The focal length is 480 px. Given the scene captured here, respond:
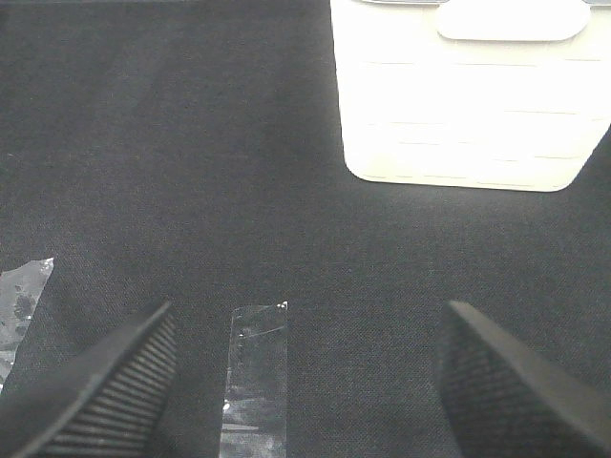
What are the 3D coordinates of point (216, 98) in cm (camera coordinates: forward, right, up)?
(57.6, -10.8, 13.7)

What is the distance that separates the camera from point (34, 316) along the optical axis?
1.330 feet

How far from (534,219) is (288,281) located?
23.4 cm

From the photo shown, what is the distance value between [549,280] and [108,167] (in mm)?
441

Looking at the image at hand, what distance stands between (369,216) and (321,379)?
0.534ft

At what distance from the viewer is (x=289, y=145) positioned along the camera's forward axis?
522 mm

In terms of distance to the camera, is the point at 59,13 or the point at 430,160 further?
the point at 59,13

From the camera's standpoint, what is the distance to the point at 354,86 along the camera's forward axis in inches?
15.49

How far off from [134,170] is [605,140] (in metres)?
0.496

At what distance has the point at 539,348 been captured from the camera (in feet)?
1.213

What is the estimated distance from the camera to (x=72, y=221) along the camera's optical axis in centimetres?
46.8

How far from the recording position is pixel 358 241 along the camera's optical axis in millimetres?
439

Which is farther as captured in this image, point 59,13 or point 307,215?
point 59,13

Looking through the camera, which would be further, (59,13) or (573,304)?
(59,13)

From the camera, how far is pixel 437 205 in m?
0.461

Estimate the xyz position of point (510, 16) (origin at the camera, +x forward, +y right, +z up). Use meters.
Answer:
(0.324, 0.137, 0.132)

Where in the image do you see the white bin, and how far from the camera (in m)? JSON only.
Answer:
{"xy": [463, 106], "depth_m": 0.393}

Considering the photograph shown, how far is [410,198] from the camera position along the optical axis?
1.535ft
